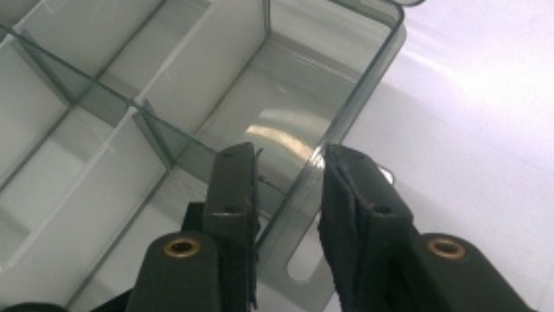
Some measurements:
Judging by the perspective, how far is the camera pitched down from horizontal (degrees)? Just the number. 66
